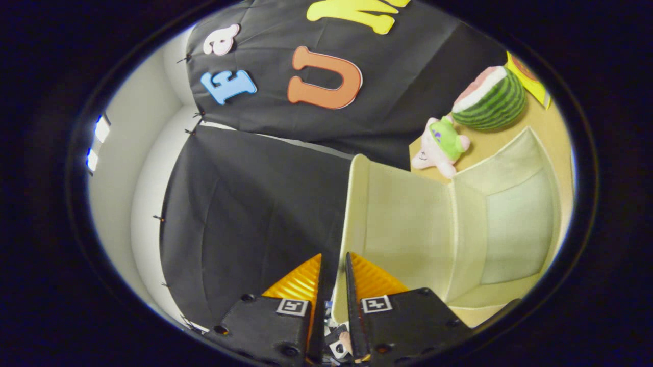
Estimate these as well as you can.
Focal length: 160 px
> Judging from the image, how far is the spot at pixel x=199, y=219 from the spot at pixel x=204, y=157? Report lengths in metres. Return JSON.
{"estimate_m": 0.389}
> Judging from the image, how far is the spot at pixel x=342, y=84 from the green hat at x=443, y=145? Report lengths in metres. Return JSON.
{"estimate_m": 0.445}
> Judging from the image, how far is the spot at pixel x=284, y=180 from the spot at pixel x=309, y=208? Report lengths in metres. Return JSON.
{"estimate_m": 0.194}
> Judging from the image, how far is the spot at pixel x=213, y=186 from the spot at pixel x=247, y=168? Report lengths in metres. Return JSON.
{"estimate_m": 0.212}
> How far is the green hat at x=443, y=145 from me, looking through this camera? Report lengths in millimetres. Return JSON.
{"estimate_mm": 367}
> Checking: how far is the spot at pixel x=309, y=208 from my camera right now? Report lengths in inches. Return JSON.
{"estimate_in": 29.8}
